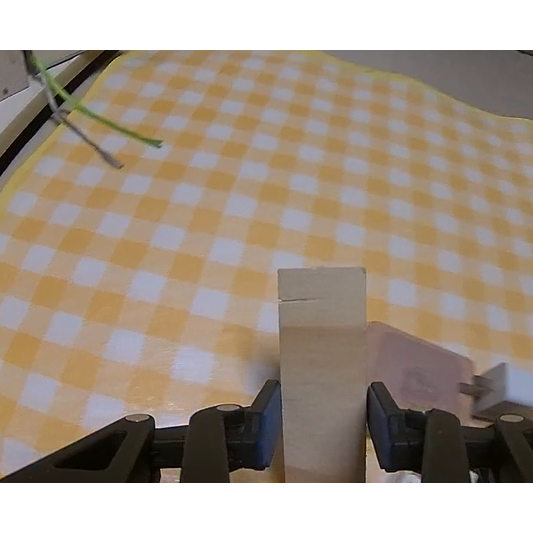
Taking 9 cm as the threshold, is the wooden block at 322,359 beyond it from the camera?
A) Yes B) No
A)
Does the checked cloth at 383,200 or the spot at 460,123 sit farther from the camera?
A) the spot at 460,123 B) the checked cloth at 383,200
A)
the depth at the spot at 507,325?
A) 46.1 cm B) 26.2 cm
B)
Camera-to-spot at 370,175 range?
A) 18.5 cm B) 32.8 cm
B)
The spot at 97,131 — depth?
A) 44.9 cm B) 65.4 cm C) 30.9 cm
C)
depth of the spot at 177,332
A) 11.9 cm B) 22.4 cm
B)
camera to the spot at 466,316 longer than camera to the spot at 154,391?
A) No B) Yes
B)
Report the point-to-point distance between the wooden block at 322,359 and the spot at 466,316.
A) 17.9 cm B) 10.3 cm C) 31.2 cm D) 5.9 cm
A)
